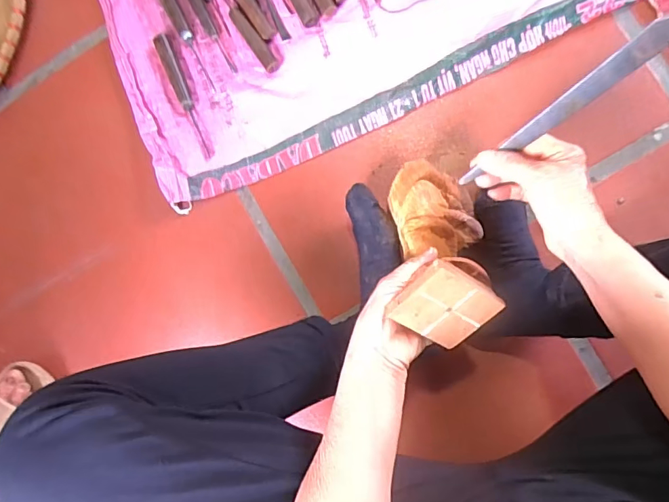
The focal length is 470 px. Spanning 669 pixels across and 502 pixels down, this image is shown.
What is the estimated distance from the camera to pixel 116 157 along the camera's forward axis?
0.641m

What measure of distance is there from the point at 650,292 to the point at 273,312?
410 mm

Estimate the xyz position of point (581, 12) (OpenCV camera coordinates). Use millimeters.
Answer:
(294, -283, 565)

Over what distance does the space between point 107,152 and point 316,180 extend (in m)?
0.294

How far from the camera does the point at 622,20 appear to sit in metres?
0.568

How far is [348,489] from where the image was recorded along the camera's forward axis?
349 millimetres

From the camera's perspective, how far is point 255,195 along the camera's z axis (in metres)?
0.616

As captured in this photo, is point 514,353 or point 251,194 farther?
point 251,194

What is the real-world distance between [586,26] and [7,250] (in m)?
0.799

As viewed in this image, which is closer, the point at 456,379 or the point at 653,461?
the point at 653,461

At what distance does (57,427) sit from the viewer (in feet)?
1.121

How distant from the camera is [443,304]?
0.417 meters

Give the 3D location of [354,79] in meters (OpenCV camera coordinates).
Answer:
(0.026, -0.218, 0.600)

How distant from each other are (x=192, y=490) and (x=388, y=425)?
162mm

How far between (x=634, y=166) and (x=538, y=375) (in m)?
0.272

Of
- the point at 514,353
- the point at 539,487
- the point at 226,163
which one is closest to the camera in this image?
the point at 539,487

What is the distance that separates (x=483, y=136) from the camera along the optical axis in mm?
589

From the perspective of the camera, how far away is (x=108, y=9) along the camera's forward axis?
62.5 centimetres

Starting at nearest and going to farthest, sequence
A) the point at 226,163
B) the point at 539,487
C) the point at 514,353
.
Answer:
1. the point at 539,487
2. the point at 514,353
3. the point at 226,163

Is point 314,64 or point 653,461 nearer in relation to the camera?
point 653,461

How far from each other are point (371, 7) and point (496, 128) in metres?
0.220

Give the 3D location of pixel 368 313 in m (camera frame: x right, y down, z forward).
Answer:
(0.031, 0.057, 0.434)

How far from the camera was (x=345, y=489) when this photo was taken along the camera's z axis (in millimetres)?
349
